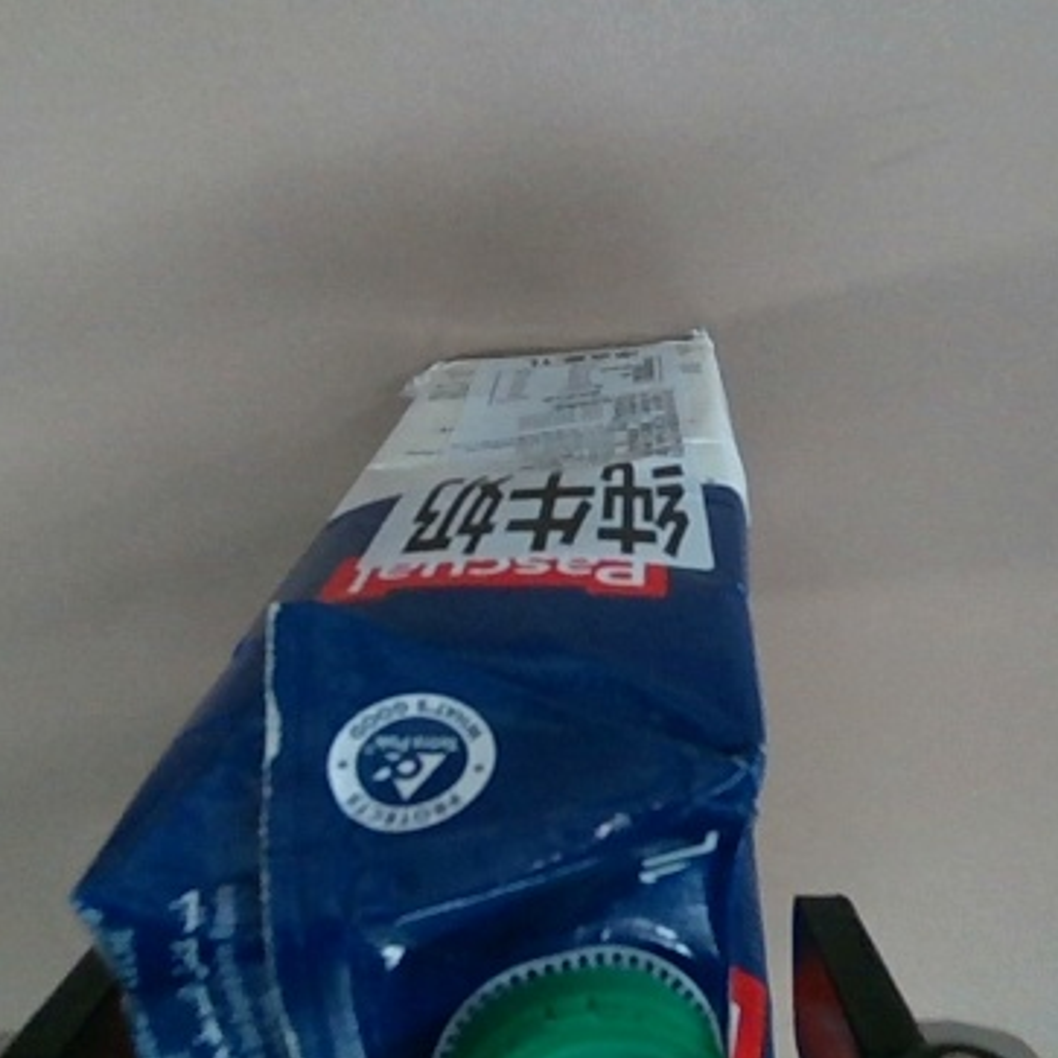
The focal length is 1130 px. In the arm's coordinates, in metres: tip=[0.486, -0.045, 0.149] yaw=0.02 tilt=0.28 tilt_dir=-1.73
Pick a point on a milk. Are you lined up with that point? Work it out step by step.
Milk: at (499, 689)
Going straight down, the gripper lands at: (545, 518)
Error right in the picture ≈ 0.005 m, ignoring height (the point only appears left of the landing spot because of the viewpoint)
Error up in the picture ≈ 0.050 m, ignoring height (the point only appears below the landing spot because of the viewpoint)
Picture right, in the arm's axes = (cos(yaw), sin(yaw)) = (cos(0.02), sin(0.02)) = (1.000, 0.020)
Picture up, in the arm's axes = (-sin(yaw), cos(yaw)) = (-0.020, 1.000)
Move = error right × picture right + error up × picture up = 0.005 × (1.000, 0.020) + 0.050 × (-0.020, 1.000) = (0.004, 0.050) m
Goal = tip + move = (0.486, -0.045) + (0.004, 0.050) = (0.490, 0.005) m
Distance to move = √(0.004² + 0.050²) = 0.050 m
Lined up (within 0.02 m)? 0.050 ≥ 0.02, so no
